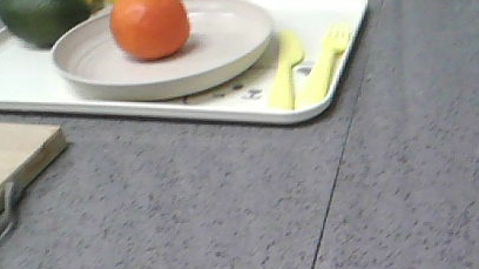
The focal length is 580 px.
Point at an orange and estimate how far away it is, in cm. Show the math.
Position in the image: (149, 21)
Endpoints: (113, 33), (187, 15)
Size in pixels = √((187 - 113)² + (33 - 15)²) = 76 px
Actual size ≈ 6.8 cm
Distance = focal length × actual size / size in pixels = 580 × 6.8 / 76 = 51.9 cm
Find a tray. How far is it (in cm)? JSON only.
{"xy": [0, 74], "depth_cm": 54.6}
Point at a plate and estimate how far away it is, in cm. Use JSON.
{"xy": [230, 35], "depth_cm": 58.9}
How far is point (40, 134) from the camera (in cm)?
42.6
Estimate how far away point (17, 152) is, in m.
0.408
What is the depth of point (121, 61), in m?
0.553
